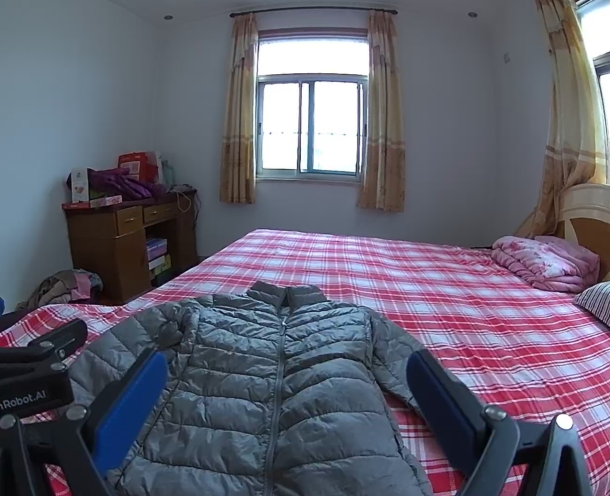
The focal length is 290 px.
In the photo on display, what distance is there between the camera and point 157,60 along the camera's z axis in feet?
7.344

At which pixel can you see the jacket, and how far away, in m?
(246, 371), 0.439 m

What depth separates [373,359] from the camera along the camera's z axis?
485 millimetres

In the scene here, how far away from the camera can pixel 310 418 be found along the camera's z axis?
12.32 inches

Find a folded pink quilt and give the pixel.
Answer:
[547,263]

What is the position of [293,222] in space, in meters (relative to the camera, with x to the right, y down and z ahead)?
(-0.096, -0.222, 2.523)

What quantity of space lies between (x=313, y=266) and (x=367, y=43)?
2253 mm

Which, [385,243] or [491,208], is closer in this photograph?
[385,243]

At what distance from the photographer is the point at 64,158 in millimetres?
1461

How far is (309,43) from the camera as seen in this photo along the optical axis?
2.197m

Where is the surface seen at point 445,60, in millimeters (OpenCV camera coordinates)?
(1283, -1688, 1959)

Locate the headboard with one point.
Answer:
(607, 221)

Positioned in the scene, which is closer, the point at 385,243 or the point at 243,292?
the point at 243,292

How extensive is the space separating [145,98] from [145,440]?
294.2 cm

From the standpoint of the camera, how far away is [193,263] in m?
2.628

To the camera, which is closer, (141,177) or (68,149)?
(68,149)

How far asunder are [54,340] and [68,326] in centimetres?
1.5

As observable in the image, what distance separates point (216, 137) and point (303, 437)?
2.613m

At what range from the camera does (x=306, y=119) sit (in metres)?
2.391

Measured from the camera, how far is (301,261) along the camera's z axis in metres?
1.170
